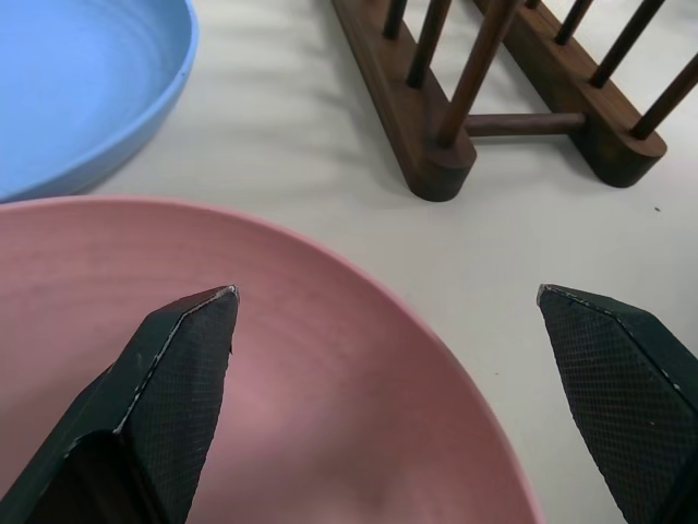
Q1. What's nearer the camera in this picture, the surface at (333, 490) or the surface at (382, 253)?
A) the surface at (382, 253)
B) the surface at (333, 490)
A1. B

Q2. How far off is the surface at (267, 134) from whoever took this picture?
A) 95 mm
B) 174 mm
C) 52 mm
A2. B

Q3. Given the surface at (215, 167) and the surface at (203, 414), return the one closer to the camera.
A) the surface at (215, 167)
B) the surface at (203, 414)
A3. B

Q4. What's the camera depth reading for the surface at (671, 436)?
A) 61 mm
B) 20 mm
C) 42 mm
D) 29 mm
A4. A

